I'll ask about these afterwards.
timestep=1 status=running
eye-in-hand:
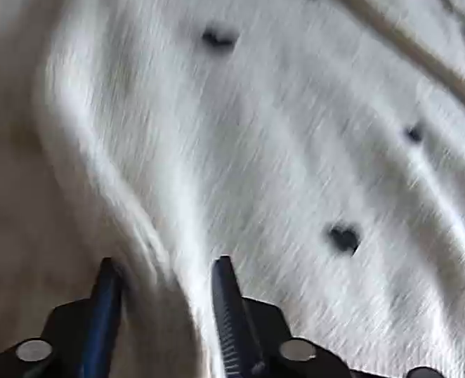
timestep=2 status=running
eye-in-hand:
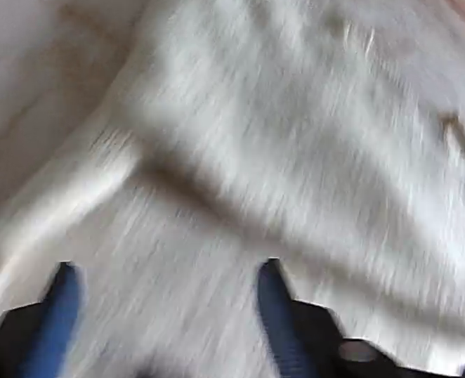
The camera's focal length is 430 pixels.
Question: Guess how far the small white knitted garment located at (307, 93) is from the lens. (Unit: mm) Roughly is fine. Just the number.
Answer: 271

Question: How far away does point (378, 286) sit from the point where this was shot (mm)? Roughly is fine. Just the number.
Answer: 231

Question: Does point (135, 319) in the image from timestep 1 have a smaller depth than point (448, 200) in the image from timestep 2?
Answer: yes

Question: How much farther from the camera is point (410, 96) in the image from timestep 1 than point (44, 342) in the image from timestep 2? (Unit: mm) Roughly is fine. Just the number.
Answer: 226

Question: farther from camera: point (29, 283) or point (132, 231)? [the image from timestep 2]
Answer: point (132, 231)

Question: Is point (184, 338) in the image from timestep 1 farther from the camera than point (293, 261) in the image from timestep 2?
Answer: no

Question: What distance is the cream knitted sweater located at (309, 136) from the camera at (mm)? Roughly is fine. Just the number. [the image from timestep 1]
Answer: 229

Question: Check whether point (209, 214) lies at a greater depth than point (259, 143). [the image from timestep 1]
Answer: no

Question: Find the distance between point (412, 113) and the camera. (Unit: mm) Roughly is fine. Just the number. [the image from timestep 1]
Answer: 294

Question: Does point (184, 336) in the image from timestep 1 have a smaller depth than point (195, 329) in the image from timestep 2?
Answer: yes

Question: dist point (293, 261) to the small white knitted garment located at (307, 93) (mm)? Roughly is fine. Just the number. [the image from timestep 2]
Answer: 119

